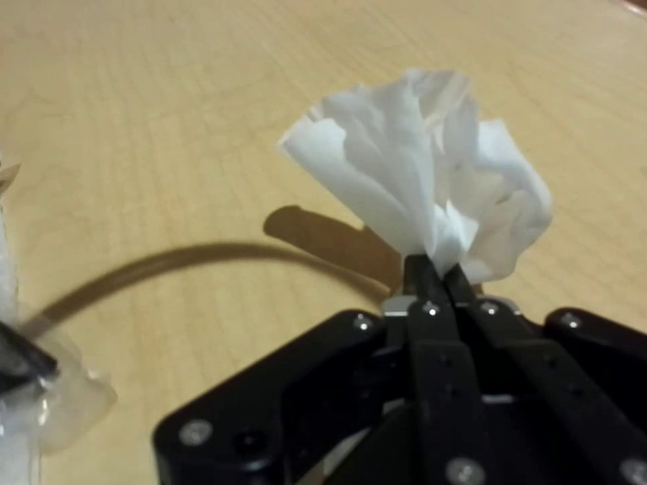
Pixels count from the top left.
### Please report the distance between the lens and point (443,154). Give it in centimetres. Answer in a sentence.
The depth of point (443,154) is 15.5 cm.

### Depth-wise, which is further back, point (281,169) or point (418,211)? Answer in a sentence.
When point (281,169) and point (418,211) are compared by camera distance, the farther is point (281,169).

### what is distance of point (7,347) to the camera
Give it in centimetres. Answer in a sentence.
Point (7,347) sits 15.8 cm from the camera.

